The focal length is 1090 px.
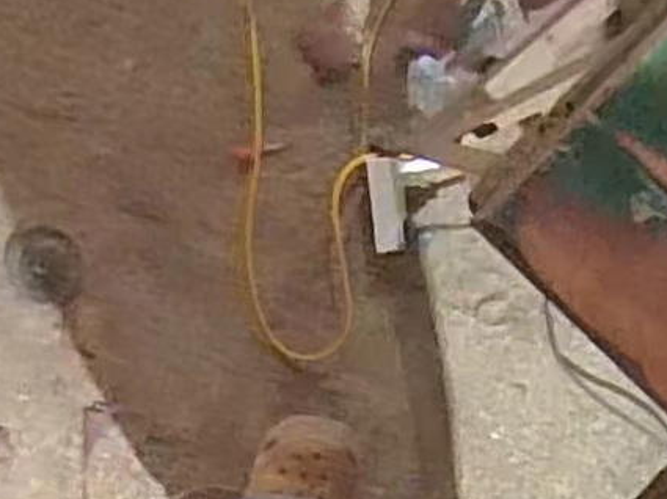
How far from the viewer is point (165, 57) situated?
4.016 feet

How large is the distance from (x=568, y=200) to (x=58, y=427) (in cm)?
90.3

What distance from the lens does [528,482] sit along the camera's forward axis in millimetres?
1221

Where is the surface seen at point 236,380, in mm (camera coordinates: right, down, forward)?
(-108, 146, 1216)

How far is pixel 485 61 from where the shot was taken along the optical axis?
1206 mm

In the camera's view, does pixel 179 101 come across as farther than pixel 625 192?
Yes

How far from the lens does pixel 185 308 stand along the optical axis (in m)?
1.229

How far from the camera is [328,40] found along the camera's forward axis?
1209 millimetres

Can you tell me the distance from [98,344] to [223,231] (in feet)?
0.622

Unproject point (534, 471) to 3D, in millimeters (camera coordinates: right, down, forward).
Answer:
(228, 252, 1221)

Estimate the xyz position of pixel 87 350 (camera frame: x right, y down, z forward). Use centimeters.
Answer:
(-27.5, 11.4, 123.1)

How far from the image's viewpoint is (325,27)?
121.0cm

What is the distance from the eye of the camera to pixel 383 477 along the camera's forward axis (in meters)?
1.206

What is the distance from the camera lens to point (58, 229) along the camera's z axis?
122.9cm

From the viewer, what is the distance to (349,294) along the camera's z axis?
1.197m

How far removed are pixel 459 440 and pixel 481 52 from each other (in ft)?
1.421

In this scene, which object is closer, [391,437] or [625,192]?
[625,192]

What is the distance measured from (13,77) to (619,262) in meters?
0.929

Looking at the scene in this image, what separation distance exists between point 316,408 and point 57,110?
43.4cm

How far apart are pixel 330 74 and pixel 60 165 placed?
1.033 feet
